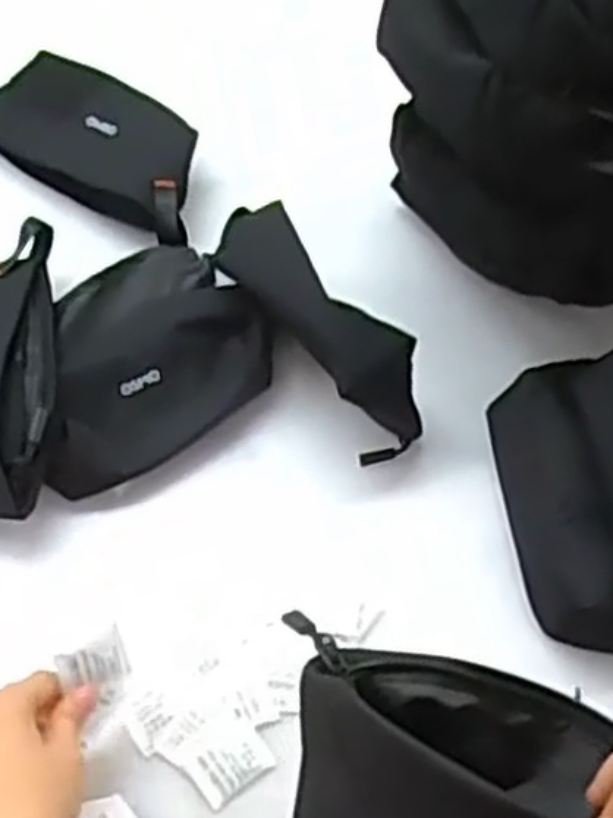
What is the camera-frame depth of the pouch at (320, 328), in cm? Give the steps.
Edge pixels: (239, 209), (411, 444)
Physical size across the view ≈ 18.8 cm
Apparent size = √((411 − 239)² + (444 − 209)²) = 291 px
Focal length ≈ 1040 px
Distance = focal length × physical size ÷ apparent size = 1040 × 18.8 ÷ 291 = 67.2 cm
